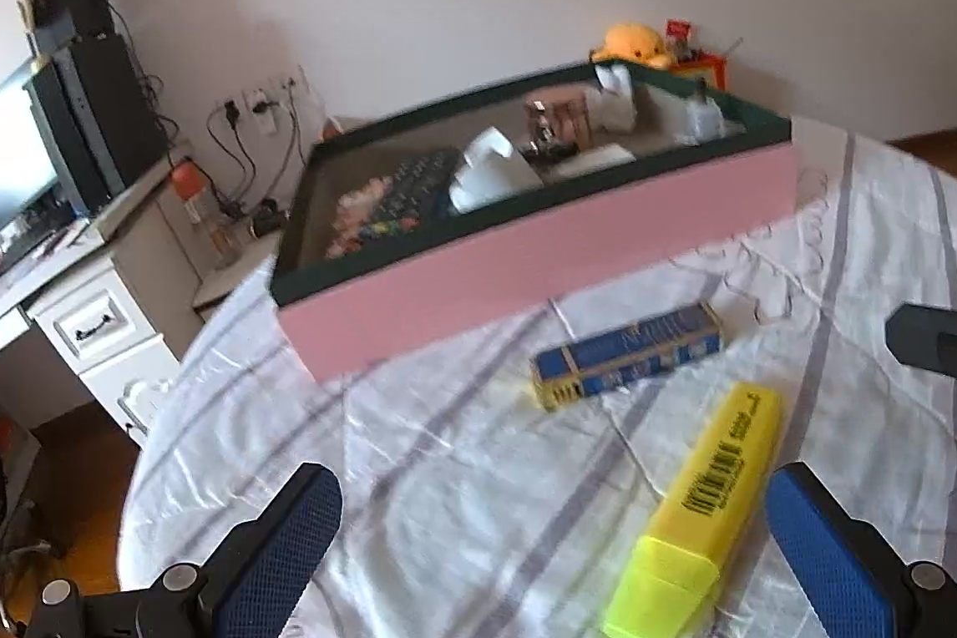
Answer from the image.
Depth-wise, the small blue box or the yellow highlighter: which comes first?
yellow highlighter
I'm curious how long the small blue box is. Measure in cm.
8
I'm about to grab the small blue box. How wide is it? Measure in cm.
2
